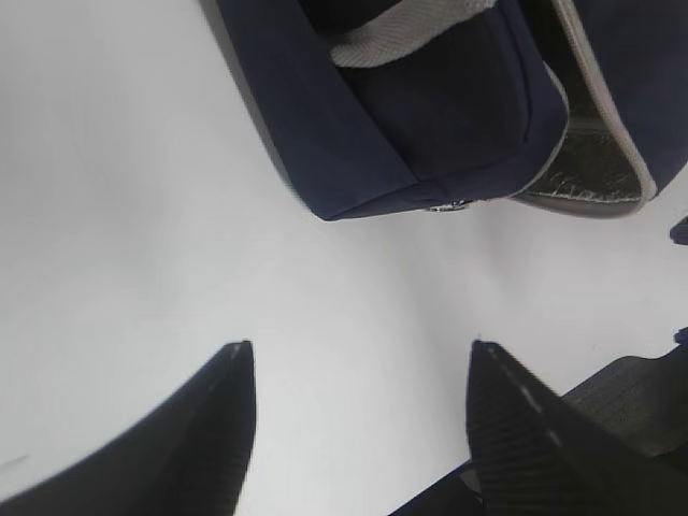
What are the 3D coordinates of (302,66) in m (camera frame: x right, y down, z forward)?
(-0.019, -0.082, 0.250)

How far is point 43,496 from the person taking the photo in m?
0.065

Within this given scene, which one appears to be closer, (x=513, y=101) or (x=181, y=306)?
(x=513, y=101)

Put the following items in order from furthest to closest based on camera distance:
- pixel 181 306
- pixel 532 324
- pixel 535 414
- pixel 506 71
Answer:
pixel 532 324 → pixel 181 306 → pixel 506 71 → pixel 535 414

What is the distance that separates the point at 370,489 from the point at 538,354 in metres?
0.165

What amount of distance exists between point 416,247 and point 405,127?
159 mm

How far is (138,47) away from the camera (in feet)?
0.999

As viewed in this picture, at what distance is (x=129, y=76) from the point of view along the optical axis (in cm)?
30.3

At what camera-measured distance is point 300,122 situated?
28.0 cm

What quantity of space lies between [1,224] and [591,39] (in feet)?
0.969

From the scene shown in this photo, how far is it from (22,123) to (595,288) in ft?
1.374

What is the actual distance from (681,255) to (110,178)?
469 mm

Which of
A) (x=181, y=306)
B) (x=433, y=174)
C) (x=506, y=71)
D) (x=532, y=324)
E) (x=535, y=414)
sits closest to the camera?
(x=535, y=414)

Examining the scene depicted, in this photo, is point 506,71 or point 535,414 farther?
point 506,71

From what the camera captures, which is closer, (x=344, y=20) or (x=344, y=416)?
(x=344, y=20)

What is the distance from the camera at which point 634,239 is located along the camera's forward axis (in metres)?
0.453

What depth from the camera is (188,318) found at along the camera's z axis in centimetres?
31.5

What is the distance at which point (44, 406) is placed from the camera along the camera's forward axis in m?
0.287

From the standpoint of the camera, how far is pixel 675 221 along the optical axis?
18.64 inches

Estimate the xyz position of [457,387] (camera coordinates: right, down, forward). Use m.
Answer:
(0.083, 0.107, 0.388)

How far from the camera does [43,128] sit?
286mm

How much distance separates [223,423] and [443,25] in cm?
14.4

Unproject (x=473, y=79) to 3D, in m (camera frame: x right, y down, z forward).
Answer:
(0.045, -0.056, 0.185)
